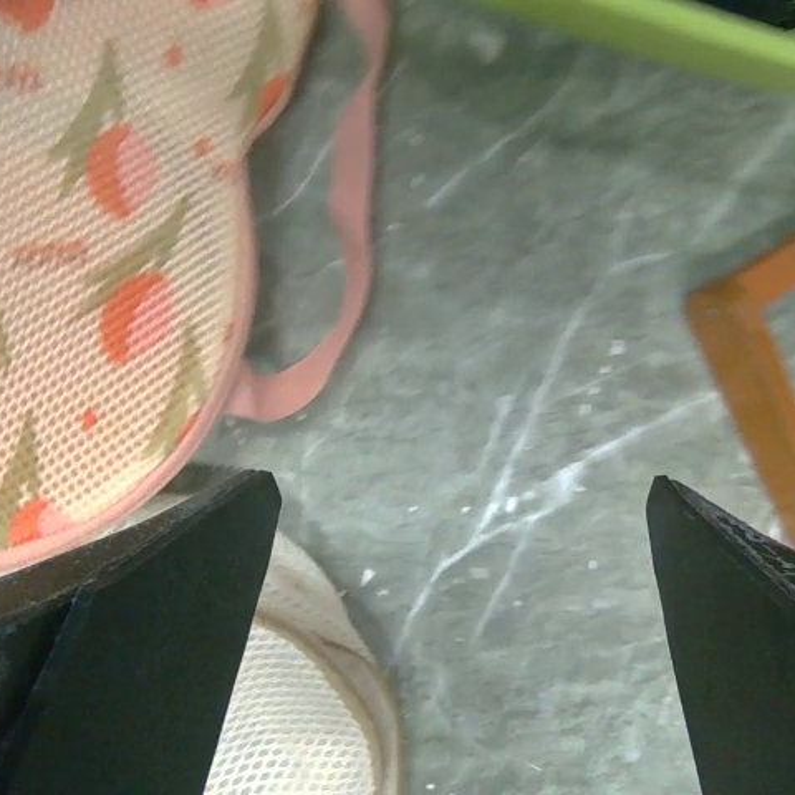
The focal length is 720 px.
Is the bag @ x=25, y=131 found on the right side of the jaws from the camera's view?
No.
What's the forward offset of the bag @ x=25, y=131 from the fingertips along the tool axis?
Around 11.9cm.
